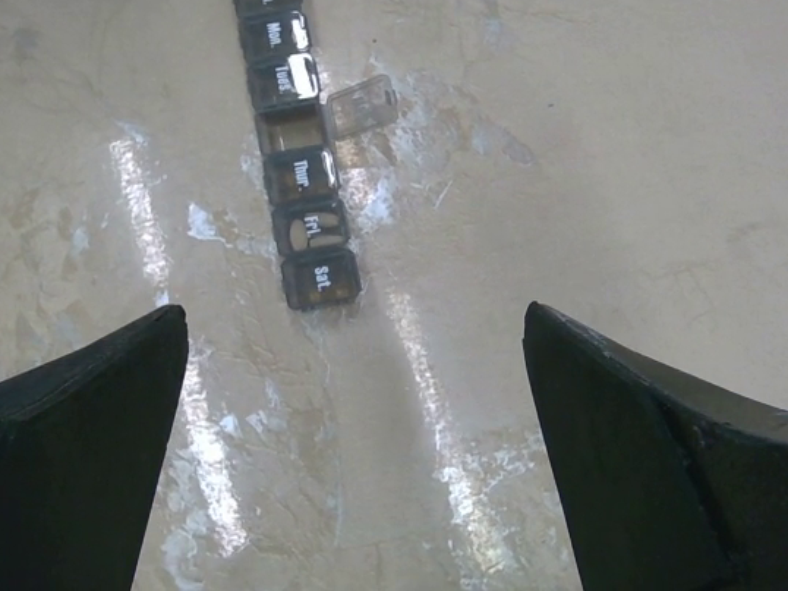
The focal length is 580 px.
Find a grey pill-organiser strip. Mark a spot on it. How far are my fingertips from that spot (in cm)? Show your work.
Where the fingertips would meet: pixel (354, 317), depth ≈ 14.9 cm
Grey pill-organiser strip: pixel (300, 173), depth ≈ 31.2 cm
Forward = object depth - fingertip depth = 31.2 - 14.9 = 16.3 cm
Right of the fingertips ≈ -3.1 cm
Down from the fingertips ≈ -5.8 cm
Total distance = √(forward² + right² + down²) = √(16.3² + (-3.1)² + (-5.8)²) = 17.6 cm
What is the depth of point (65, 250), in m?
0.324
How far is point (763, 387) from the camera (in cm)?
31.8
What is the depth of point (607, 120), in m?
0.346
